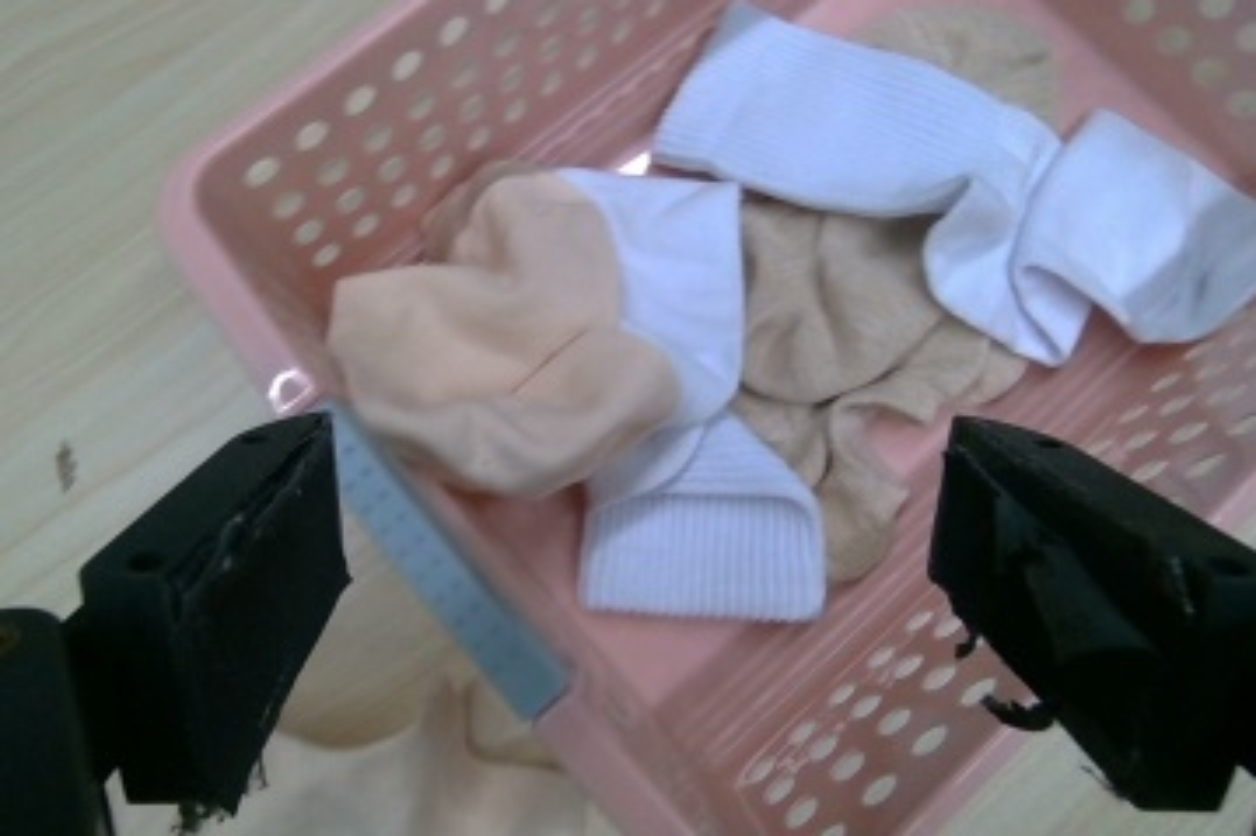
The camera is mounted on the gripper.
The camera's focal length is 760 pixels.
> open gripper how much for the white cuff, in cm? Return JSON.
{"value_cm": 6.5}
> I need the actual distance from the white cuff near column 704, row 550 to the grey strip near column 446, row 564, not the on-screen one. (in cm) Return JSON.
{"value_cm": 9.4}
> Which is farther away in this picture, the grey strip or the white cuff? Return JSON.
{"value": "white cuff"}
